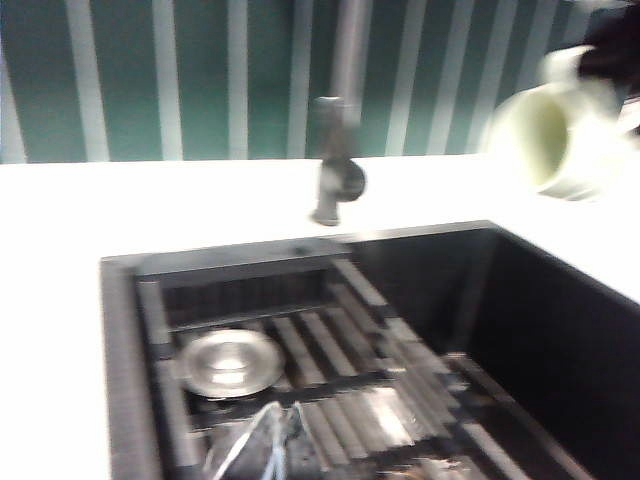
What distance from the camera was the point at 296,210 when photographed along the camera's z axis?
23.29 inches

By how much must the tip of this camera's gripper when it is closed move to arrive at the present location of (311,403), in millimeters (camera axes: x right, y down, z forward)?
(-5, 101, 293)

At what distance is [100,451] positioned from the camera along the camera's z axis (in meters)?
0.247

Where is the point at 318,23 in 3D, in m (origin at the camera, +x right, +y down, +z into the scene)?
(-0.012, -0.253, 0.531)

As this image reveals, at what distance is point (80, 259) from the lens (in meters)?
0.428

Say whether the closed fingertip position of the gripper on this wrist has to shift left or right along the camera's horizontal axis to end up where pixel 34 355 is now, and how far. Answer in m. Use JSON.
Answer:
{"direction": "left", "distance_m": 0.189}

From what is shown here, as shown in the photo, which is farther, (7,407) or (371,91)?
(371,91)

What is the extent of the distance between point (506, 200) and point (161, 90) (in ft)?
1.716

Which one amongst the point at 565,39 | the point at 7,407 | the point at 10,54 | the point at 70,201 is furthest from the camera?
the point at 565,39

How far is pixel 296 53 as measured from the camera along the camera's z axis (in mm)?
534

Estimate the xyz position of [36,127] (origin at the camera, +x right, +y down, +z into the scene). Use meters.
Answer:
(-0.295, -0.115, 0.461)

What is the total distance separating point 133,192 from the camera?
1.724 feet

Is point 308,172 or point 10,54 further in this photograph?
point 308,172

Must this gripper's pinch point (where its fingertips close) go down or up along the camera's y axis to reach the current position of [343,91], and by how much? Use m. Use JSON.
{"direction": "up", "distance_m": 0.200}

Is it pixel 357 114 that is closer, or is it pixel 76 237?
pixel 76 237

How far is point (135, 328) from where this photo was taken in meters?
0.340

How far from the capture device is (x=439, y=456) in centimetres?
34.7

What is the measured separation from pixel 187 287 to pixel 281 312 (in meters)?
0.106

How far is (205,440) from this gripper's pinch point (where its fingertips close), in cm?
28.6

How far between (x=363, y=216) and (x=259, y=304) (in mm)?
203

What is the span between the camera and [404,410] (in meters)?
0.393

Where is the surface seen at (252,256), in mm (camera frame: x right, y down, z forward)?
(-76, 15, 454)

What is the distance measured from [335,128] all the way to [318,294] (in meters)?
0.178

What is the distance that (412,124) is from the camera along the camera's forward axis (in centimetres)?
65.4

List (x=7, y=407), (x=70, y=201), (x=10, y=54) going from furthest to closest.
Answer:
(x=70, y=201), (x=10, y=54), (x=7, y=407)

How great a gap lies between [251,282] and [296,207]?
0.563ft

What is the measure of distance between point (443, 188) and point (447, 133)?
0.281 feet
